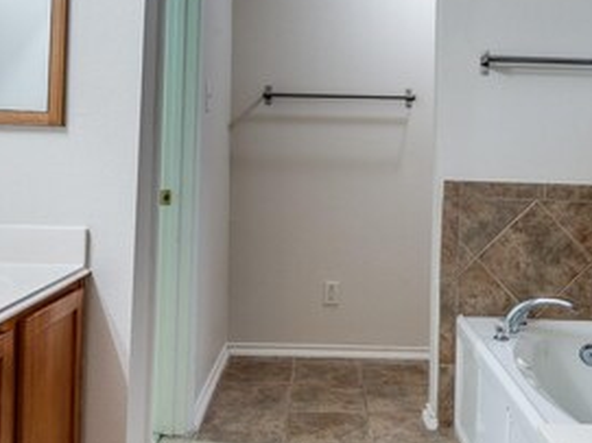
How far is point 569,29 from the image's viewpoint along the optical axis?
8.19 ft

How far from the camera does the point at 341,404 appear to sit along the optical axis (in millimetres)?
2945

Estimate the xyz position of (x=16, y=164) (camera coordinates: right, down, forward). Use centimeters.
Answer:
(-74, -16, 170)

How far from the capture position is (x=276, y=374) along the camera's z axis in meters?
3.30

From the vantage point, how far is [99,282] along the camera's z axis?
1.72m

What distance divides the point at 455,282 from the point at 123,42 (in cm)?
165

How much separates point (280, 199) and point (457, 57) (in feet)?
4.28

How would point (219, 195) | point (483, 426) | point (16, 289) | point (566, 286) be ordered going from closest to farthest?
point (16, 289), point (483, 426), point (566, 286), point (219, 195)

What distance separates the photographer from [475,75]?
8.35ft

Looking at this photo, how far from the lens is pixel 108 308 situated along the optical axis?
173 cm

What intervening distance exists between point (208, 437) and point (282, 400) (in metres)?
0.47

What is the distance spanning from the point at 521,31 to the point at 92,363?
205cm

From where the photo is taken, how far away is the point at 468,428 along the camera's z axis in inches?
95.7

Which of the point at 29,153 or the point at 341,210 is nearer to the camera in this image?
the point at 29,153

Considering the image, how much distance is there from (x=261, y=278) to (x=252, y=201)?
42 centimetres

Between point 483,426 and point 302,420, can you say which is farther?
point 302,420

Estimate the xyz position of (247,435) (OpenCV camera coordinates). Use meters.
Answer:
(-0.19, 0.85, 2.64)

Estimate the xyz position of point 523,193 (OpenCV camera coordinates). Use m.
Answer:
(0.96, -0.13, 2.58)

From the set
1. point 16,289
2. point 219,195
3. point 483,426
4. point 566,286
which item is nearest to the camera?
point 16,289

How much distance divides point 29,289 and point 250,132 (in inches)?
81.2

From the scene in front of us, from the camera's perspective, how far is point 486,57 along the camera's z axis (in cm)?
249

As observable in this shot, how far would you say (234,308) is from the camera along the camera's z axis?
352 centimetres

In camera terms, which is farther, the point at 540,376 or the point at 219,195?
the point at 219,195
